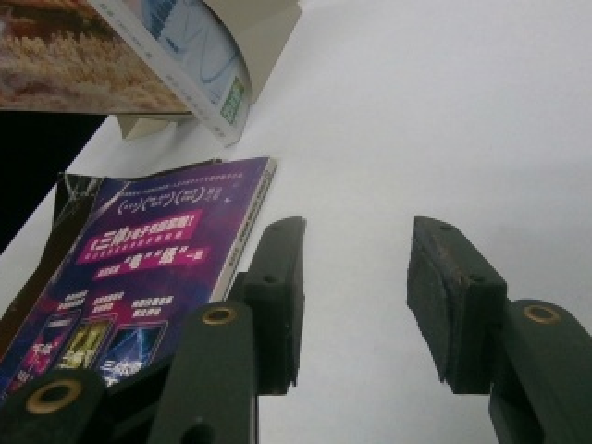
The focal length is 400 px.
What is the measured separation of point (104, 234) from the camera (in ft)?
1.099

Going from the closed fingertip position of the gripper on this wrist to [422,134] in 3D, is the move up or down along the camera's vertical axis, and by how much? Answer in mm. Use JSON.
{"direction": "up", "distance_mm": 55}

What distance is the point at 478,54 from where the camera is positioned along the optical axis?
0.744 ft

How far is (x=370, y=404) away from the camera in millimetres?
152

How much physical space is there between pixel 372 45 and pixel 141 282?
0.234 metres

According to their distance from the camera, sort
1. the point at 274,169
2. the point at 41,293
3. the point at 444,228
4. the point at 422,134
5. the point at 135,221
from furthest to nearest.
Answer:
the point at 41,293 → the point at 135,221 → the point at 274,169 → the point at 422,134 → the point at 444,228

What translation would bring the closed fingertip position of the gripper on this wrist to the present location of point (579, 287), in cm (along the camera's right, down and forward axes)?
(8.2, 1.6, 2.1)

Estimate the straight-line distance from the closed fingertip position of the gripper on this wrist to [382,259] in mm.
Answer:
79

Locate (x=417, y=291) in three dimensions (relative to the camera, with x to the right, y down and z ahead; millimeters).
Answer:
(29, 17, 95)

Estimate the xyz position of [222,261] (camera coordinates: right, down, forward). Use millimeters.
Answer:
(-42, 23, 237)

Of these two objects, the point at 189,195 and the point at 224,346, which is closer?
the point at 224,346

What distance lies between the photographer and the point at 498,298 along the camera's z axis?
6.9cm

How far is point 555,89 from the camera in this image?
183 mm

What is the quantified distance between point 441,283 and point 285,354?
3.4cm

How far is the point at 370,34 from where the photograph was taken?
307 mm

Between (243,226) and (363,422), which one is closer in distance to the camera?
(363,422)

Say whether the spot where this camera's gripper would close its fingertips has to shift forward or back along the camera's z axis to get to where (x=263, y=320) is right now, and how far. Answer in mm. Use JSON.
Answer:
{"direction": "back", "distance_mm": 37}

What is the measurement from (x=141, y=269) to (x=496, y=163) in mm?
224

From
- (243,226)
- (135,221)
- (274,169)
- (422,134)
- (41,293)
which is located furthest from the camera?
(41,293)

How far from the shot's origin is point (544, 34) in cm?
20.6

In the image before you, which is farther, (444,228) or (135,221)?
(135,221)

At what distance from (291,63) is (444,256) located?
0.312 metres

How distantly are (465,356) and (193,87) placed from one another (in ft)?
0.890

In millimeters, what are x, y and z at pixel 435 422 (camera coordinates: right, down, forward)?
(48, 69, 136)

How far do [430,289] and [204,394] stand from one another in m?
0.052

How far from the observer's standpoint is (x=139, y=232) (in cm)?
30.4

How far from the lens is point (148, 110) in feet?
1.218
